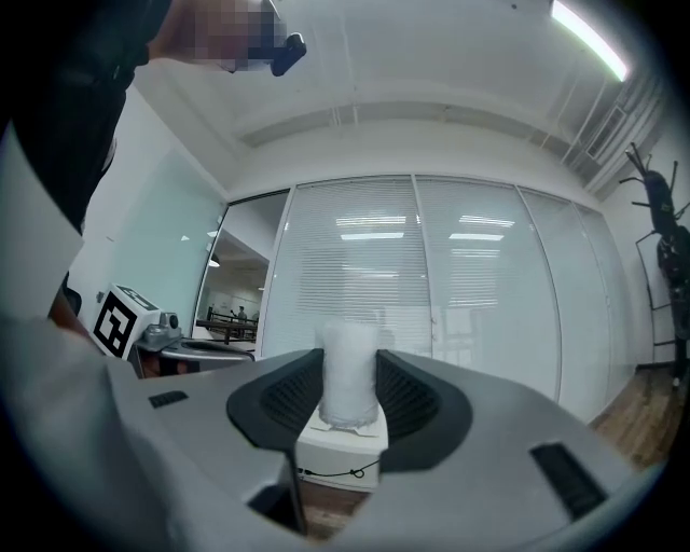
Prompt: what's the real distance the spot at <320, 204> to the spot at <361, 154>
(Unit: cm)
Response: Just about 71 cm.

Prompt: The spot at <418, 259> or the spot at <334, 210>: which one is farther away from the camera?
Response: the spot at <334, 210>

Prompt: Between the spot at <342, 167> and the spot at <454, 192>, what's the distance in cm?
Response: Looks like 100 cm.

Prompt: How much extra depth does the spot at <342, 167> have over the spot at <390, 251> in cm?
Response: About 35 cm further away.

